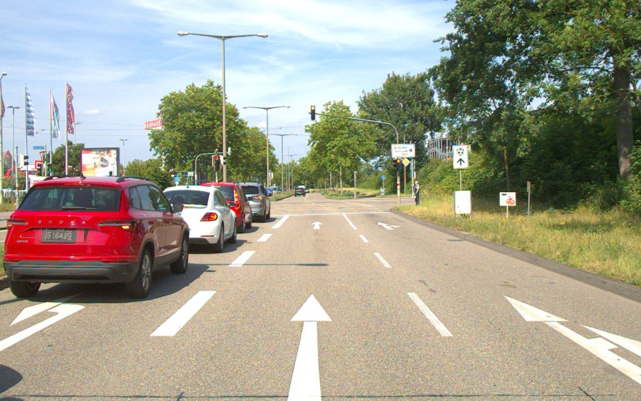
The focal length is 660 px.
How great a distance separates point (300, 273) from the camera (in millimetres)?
11749

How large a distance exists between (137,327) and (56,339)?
89 centimetres

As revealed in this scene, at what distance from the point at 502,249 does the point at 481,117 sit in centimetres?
1430

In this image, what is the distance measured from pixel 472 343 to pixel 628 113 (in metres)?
23.1

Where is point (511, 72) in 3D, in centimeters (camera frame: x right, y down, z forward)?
(745, -477, 2573)

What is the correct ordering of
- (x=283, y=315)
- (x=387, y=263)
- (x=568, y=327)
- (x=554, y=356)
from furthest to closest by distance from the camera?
1. (x=387, y=263)
2. (x=283, y=315)
3. (x=568, y=327)
4. (x=554, y=356)

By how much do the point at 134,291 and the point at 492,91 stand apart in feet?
68.2

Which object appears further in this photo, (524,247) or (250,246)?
(250,246)

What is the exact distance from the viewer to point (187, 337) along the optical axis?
22.3 ft

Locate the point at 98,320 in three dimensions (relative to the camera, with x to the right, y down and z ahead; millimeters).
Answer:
(-2558, 1318, 7733)

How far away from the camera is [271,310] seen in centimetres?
850

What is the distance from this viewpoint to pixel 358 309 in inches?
333

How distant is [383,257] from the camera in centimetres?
1466

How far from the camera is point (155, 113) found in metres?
77.0

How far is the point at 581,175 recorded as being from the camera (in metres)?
32.0

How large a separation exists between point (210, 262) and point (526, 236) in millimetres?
7334

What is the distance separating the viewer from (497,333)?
700cm

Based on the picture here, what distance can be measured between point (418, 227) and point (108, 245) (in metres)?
18.1

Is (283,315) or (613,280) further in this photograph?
(613,280)

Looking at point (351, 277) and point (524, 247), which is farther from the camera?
point (524, 247)

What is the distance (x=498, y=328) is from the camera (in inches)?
285

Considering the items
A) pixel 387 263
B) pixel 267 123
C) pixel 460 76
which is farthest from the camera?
pixel 267 123

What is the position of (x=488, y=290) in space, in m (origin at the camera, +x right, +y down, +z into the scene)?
(2.50, 1.28, 9.86)
